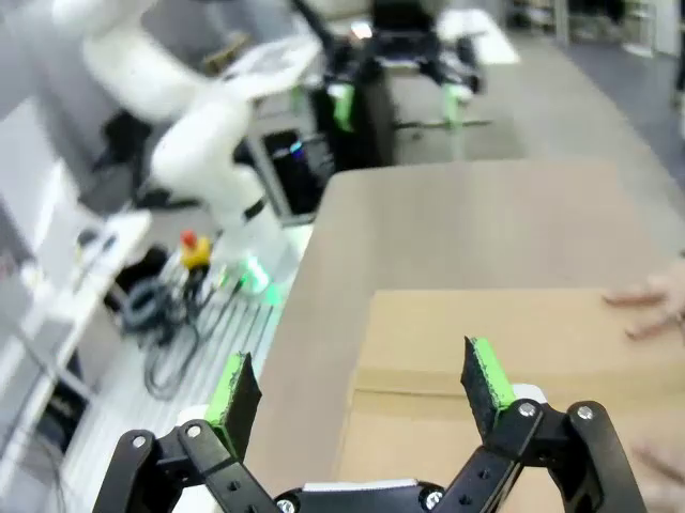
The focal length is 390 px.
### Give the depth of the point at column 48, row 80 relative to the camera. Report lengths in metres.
The camera is separated from the point at column 48, row 80 by 2.1 m.

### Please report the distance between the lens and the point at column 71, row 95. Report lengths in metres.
Judging by eye, the point at column 71, row 95 is 2.3 m from the camera.

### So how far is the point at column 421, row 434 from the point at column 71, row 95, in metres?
distance from the point at column 421, row 434 to the point at column 71, row 95 is roughly 3.2 m

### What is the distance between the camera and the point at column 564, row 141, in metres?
The point at column 564, row 141 appears at a camera distance of 2.0 m.

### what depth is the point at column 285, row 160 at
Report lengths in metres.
From the lens, the point at column 285, row 160 is about 1.8 m away.

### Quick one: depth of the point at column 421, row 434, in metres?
From the viewpoint of this photo, the point at column 421, row 434 is 0.3 m away.

